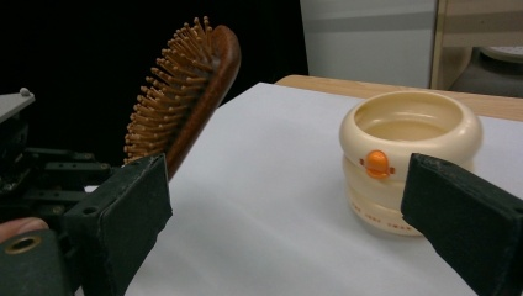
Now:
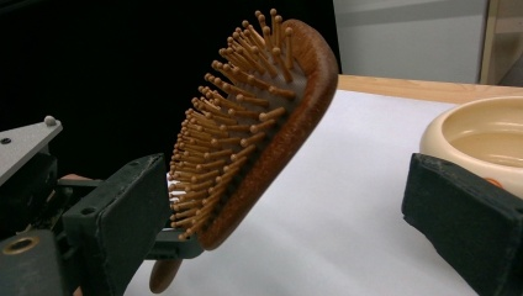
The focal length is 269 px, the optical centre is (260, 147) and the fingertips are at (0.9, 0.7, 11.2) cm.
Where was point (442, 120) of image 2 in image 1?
[357, 109]
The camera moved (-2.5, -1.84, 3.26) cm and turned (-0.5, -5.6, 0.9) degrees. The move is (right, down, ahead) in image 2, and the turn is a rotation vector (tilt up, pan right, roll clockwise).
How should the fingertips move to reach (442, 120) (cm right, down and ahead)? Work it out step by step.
Match in image 1: (357, 109)
Lens distortion: small
Without the rotation = (357, 109) rotated by (0.5, 5.6, -0.9) degrees = (387, 103)
Shift in x = 387 - 442 = -55 px
Pixels from centre = 387 - 260 = 127 px
Depth = (focal length * move right - pixels from centre * move ahead) / shift = (269 * (-2.5) - 127 * 3.26) / (-55) = (-672.5 - 414.02) / (-55) = -1086.52 / (-55) = 19.8 cm
Right of the camera = (x - centre x) * depth / focal length = (442 - 260) * 19.8 / 269 = 13.4 cm
Down from the camera = (y - centre y) * depth / focal length = (120 - 147) * 19.8 / 269 = -2.0 cm
From the fingertips = (right, down, depth) - fingertips = (13.4, -2.0, 19.8) - (0.9, 0.7, 11.2) = (12.5, -2.7, 8.6) cm
Between the fingers? no
